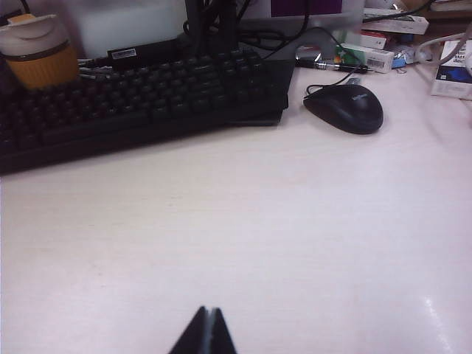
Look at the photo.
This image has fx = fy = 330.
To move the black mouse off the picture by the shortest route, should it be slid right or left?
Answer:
right
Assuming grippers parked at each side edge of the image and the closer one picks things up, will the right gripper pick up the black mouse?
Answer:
yes
